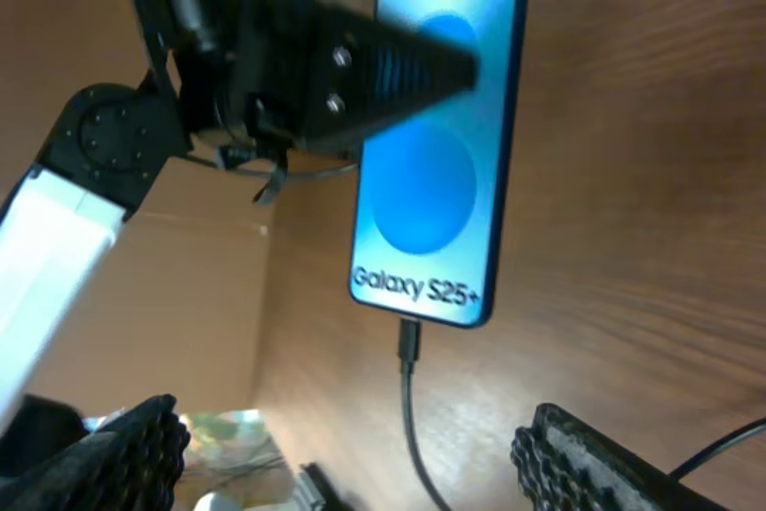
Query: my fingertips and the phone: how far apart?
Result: 13.1 cm.
